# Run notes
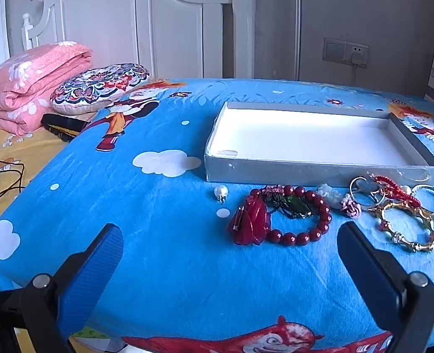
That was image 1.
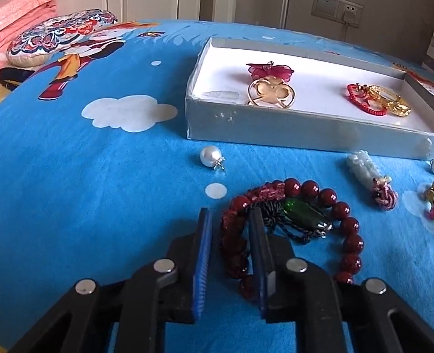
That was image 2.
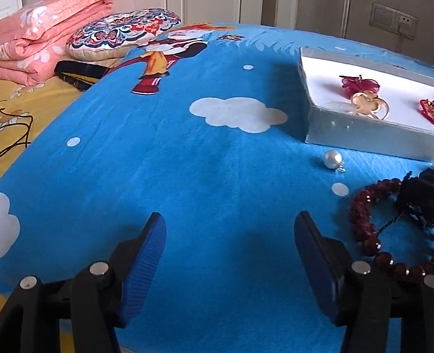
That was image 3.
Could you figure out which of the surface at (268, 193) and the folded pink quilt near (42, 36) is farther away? The folded pink quilt near (42, 36)
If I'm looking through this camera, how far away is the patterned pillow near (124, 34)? About 58.0 cm
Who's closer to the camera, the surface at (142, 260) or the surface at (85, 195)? The surface at (142, 260)
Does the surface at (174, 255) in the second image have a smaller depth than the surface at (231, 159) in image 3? Yes
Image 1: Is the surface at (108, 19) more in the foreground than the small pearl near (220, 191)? No
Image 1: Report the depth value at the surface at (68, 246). About 21.0 cm
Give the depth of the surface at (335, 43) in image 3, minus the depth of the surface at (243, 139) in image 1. 7.7 cm
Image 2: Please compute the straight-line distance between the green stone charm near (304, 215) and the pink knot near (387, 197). About 6.1 cm
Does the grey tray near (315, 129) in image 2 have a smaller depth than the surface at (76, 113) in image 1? Yes
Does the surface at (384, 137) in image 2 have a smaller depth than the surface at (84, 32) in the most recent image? Yes
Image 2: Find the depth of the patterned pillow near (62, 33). About 51.4 cm
